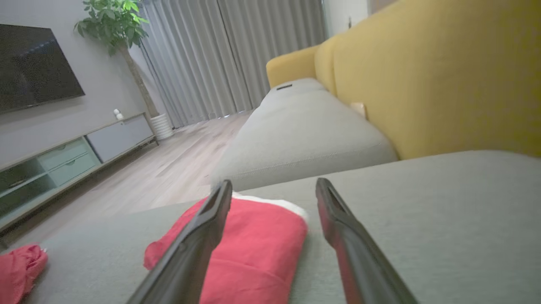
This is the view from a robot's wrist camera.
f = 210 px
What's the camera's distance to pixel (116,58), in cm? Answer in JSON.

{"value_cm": 296}

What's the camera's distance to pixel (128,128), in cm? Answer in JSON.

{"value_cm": 252}

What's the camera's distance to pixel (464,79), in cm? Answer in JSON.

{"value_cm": 40}

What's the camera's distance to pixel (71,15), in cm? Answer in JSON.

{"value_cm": 235}

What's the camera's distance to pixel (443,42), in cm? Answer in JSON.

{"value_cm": 39}

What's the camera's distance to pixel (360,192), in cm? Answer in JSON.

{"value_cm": 33}

